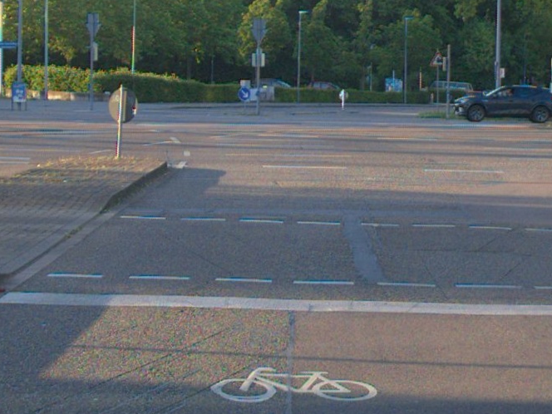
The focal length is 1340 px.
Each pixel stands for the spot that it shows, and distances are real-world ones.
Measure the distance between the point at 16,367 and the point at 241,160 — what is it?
61.3ft

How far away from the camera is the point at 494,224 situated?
640 inches

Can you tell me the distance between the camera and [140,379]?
24.5 feet

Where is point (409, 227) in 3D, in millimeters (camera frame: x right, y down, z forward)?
(1557, 230, 15657)

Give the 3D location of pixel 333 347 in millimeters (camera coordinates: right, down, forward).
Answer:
(364, 833, 8431)

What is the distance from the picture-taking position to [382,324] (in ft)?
30.2

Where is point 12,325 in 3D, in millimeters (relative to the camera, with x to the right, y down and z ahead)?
(-1726, 736, 9082)

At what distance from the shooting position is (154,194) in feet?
62.2

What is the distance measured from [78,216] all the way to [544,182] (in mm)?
10014

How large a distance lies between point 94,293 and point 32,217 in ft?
17.1

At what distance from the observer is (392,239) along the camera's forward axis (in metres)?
14.5

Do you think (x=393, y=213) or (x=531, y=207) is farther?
(x=531, y=207)

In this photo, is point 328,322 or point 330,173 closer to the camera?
point 328,322

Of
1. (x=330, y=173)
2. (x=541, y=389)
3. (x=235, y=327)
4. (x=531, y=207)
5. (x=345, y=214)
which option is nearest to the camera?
(x=541, y=389)

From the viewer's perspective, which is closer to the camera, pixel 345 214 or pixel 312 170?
pixel 345 214

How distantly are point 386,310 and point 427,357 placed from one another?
160cm

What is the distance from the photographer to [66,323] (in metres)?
9.19

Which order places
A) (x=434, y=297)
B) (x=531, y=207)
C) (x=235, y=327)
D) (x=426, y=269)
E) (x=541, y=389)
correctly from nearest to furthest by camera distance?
(x=541, y=389)
(x=235, y=327)
(x=434, y=297)
(x=426, y=269)
(x=531, y=207)

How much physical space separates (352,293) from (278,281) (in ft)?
2.68

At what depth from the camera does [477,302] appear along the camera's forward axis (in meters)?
10.3

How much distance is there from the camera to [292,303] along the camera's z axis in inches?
400

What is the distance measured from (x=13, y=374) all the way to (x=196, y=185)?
13.2m

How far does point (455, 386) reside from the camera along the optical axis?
290 inches
